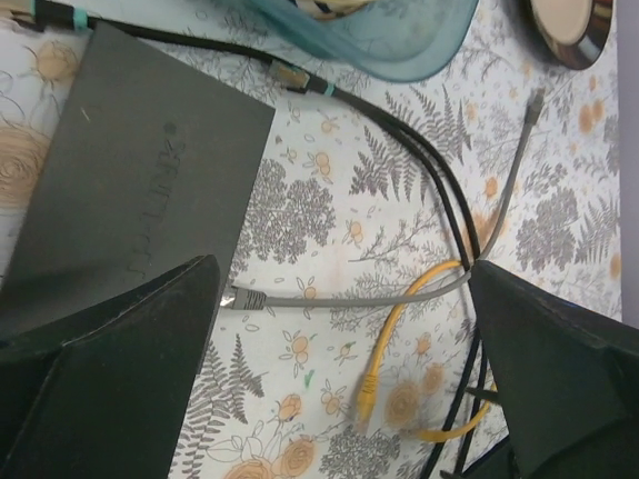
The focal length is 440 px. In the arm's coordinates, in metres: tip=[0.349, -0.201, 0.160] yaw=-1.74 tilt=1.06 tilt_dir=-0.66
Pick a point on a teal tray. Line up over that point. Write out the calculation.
Teal tray: pixel (406, 35)
Going straight down, the gripper lands at: (209, 248)
Gap right in the picture ≈ 0.174 m
Gap up in the picture ≈ 0.170 m
Picture right, in the arm's axes = (cos(yaw), sin(yaw)) = (cos(-1.74), sin(-1.74)) = (-0.168, -0.986)
Picture up, in the arm's axes = (-sin(yaw), cos(yaw)) = (0.986, -0.168)
Move = gap right × picture right + gap up × picture up = 0.174 × (-0.168, -0.986) + 0.170 × (0.986, -0.168) = (0.138, -0.200) m
New position = tip + move = (0.349, -0.201) + (0.138, -0.200) = (0.487, -0.401) m
Length of the move = √(0.138² + (-0.200)²) = 0.243 m
Lined up already (within 0.02 m)? 0.243 ≥ 0.02, so no
